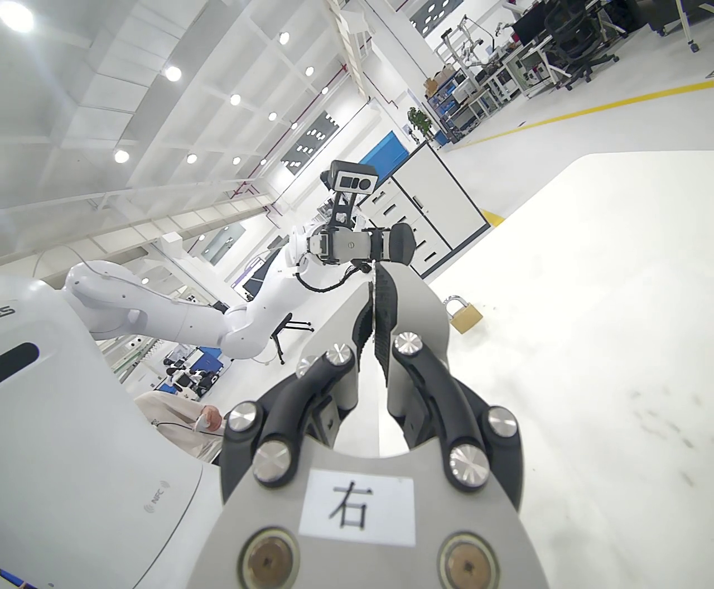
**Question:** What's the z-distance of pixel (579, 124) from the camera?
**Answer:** About 2.23 m.

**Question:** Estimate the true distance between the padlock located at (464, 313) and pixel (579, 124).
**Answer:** About 2.92 m.

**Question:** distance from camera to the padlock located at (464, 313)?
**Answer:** About 0.42 m.

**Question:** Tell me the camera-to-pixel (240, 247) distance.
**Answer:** About 5.81 m.

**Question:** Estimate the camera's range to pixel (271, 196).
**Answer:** About 6.19 m.

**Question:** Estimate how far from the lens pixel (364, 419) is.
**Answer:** About 1.74 m.

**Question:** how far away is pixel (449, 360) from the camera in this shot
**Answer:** About 0.41 m.

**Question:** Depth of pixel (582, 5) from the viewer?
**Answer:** About 2.47 m.

